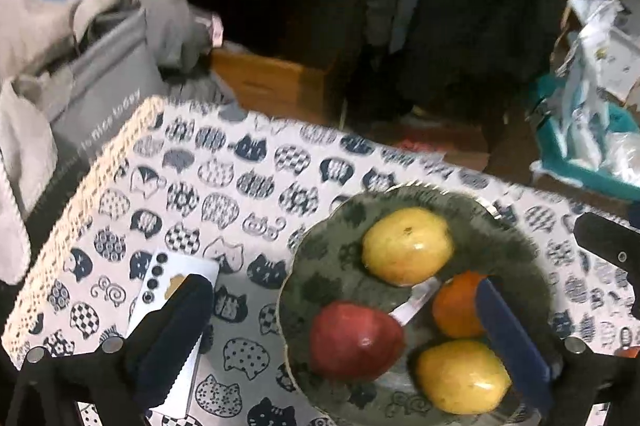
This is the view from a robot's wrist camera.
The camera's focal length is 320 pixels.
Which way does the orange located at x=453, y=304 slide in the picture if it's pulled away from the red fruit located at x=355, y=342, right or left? right
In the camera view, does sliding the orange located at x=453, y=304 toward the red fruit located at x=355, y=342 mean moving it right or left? left
